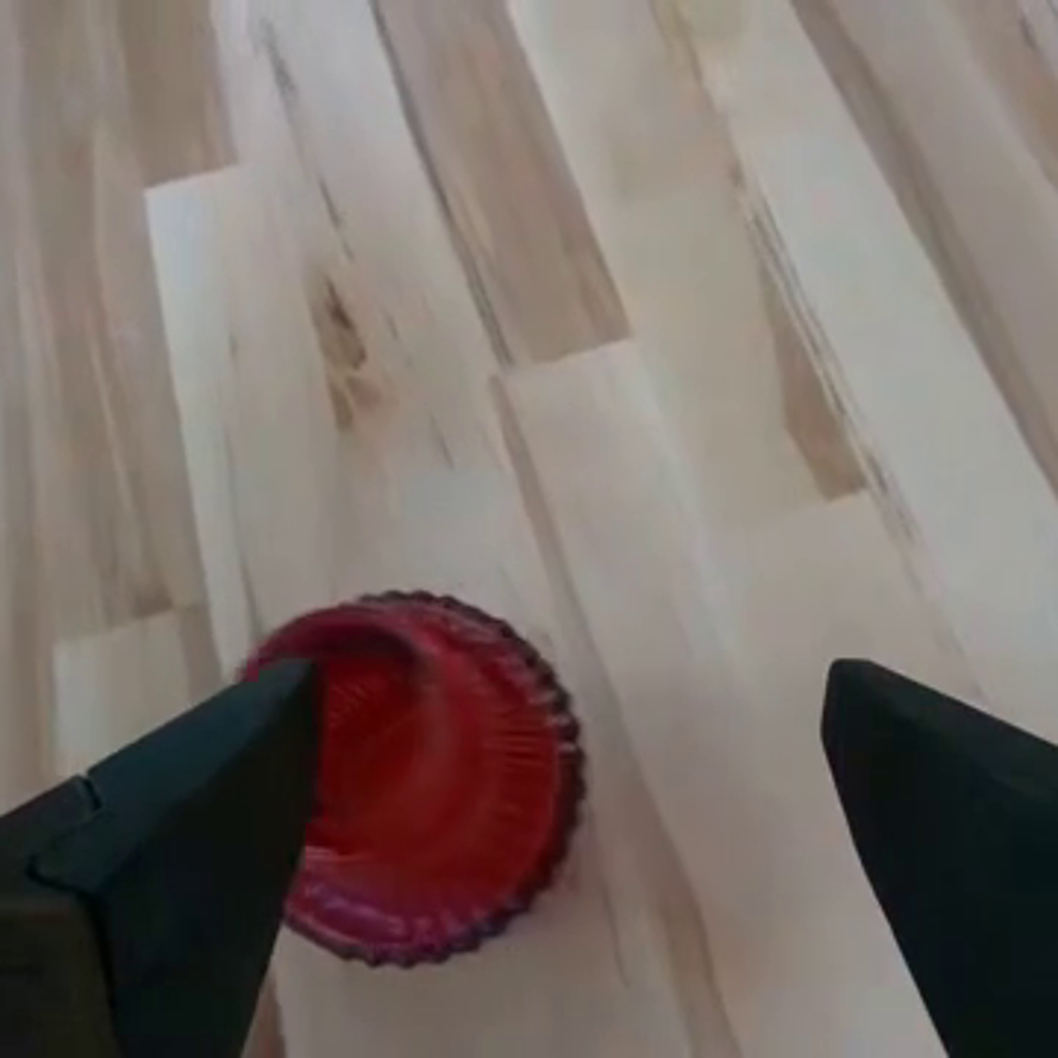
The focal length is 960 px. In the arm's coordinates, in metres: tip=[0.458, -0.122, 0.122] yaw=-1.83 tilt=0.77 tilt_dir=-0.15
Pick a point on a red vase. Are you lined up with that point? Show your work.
Red vase: at (465, 724)
Spot straight below the gripper: (603, 833)
Error right in the picture ≈ -0.018 m
Error up in the picture ≈ 0.006 m
Picture right, in the arm's axes = (cos(yaw), sin(yaw)) = (cos(-1.83), sin(-1.83)) = (-0.256, -0.967)
Picture up, in the arm's axes = (-sin(yaw), cos(yaw)) = (0.967, -0.256)
Move = error right × picture right + error up × picture up = -0.018 × (-0.256, -0.967) + 0.006 × (0.967, -0.256) = (0.010, 0.016) m
Target = tip + move = (0.458, -0.122) + (0.010, 0.016) = (0.468, -0.106) m
Distance to move = √(0.010² + 0.016²) = 0.019 m
Lined up (within 0.02 m)? 0.019 < 0.02, so yes
